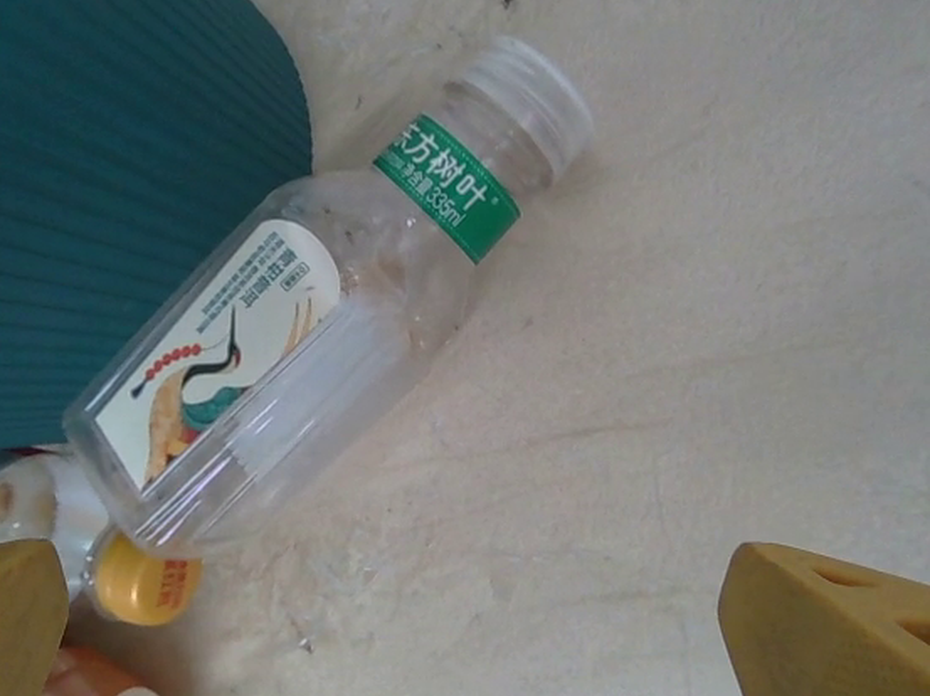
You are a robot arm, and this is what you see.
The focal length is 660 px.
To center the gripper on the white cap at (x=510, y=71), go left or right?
right
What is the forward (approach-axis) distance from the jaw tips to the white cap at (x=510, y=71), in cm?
11.4 centimetres
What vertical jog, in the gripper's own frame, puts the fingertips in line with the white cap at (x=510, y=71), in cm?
5.7 centimetres up
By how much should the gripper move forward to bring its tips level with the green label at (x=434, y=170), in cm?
10.1 centimetres
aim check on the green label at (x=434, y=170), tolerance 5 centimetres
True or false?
true
